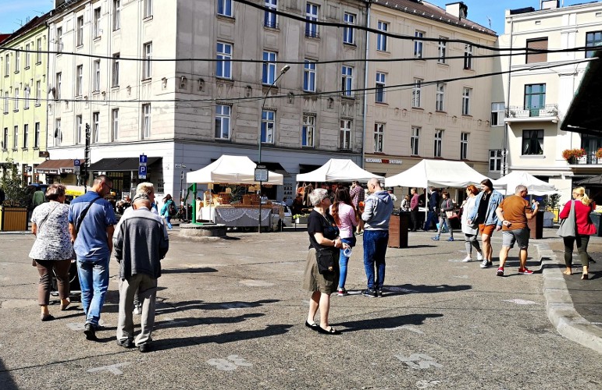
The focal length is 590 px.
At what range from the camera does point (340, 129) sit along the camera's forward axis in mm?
37251

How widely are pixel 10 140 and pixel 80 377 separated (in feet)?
164

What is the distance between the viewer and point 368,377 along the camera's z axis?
5.19m

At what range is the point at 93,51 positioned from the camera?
3706cm

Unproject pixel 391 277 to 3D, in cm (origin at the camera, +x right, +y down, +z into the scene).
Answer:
(171, 156, 1123)

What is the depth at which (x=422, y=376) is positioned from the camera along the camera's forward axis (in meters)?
5.28

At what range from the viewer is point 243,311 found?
777 cm

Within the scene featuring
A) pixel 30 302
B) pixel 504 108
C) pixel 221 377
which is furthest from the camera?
pixel 504 108

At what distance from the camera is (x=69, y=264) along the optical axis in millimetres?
7573

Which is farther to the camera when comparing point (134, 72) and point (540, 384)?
point (134, 72)

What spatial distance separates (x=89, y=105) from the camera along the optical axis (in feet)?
123

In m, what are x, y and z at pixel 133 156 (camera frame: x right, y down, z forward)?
(-9.34, -2.15, 32.92)

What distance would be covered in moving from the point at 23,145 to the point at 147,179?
20.1 m

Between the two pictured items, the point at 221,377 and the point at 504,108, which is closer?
the point at 221,377

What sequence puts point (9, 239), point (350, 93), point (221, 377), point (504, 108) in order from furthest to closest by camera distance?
point (504, 108) > point (350, 93) > point (9, 239) > point (221, 377)

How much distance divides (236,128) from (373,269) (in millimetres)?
23942

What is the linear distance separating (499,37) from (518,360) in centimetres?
4195

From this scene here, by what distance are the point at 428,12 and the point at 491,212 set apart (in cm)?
3333

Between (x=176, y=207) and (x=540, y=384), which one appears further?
(x=176, y=207)

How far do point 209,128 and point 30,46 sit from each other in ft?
76.9

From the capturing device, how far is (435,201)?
2568 centimetres

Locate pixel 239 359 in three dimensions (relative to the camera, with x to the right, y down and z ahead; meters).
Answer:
(-0.59, 1.57, 5.63)

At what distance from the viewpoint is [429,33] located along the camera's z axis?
1621 inches
